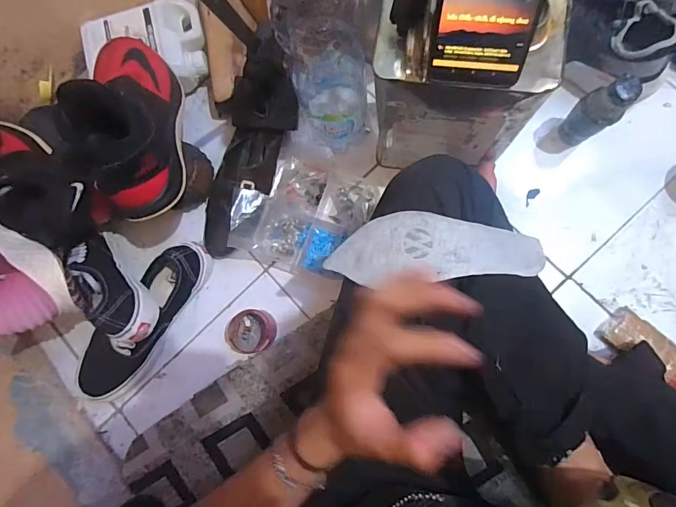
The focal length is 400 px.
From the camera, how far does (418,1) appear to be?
0.33 metres

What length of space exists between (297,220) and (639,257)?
0.47 metres

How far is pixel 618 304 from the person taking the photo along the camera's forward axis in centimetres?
53.3

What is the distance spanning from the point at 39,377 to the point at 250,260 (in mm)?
359

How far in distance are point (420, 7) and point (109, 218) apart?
18.79 inches

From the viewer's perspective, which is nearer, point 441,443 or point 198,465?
point 441,443

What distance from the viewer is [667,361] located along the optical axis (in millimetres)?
504

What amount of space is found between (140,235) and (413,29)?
49.9 cm

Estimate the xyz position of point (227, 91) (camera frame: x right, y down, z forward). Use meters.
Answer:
(-0.162, -0.237, 0.584)

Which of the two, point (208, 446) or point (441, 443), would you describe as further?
point (208, 446)

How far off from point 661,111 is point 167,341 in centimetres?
77.5

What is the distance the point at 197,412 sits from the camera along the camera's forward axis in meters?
0.52

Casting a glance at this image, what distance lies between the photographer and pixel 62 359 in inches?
23.98

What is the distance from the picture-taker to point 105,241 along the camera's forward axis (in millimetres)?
596

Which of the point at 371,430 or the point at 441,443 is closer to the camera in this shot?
the point at 441,443

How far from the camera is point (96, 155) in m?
0.41

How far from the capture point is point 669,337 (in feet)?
1.70

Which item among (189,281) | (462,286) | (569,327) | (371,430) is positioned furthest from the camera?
(189,281)

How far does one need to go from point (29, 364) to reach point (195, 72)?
49.8cm

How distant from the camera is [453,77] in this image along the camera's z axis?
354 millimetres

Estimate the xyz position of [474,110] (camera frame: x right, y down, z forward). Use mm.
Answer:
(134, -140, 393)

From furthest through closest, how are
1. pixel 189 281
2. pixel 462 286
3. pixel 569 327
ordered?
pixel 189 281
pixel 569 327
pixel 462 286

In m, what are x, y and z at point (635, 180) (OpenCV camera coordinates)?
(0.414, -0.101, 0.555)
